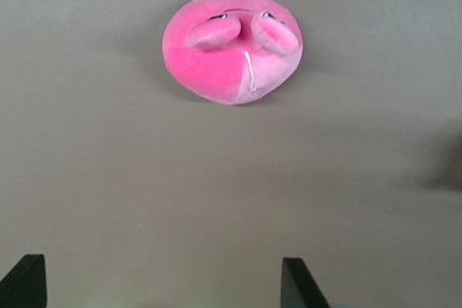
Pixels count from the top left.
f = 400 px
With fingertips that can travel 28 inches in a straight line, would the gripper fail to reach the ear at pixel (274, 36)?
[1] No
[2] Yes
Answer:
1
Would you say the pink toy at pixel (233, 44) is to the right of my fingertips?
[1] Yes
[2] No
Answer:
1
